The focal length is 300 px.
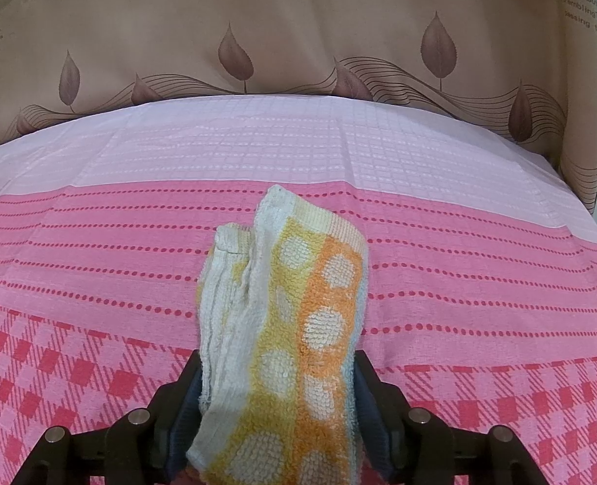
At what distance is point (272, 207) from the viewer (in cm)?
12.5

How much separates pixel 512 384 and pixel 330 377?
0.105 metres

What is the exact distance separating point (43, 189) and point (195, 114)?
0.611ft

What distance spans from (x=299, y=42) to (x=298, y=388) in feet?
1.164

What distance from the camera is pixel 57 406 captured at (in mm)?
89

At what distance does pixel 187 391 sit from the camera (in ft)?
0.246

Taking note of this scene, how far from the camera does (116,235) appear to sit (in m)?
0.169

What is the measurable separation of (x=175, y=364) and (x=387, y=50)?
0.392 m

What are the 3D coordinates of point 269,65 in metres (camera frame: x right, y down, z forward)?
(-0.031, -0.219, 0.324)

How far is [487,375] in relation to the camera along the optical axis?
11.4 centimetres

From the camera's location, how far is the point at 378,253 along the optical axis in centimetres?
16.6

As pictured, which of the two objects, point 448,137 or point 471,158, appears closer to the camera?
point 471,158

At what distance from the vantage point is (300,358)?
0.086 meters

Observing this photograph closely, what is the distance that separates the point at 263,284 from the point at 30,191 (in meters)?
0.294

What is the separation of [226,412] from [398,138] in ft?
0.946

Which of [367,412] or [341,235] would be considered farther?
[341,235]

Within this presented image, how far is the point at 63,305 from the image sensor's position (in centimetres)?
12.8

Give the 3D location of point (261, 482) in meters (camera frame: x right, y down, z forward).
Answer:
(-0.009, 0.061, 0.059)

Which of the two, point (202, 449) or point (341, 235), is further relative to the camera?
point (341, 235)

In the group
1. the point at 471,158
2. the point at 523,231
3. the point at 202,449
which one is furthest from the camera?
the point at 471,158

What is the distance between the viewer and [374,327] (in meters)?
0.131

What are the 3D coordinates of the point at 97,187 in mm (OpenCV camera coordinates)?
(-165, -51, 209)

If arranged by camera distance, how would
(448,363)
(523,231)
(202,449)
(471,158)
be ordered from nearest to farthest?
1. (202,449)
2. (448,363)
3. (523,231)
4. (471,158)
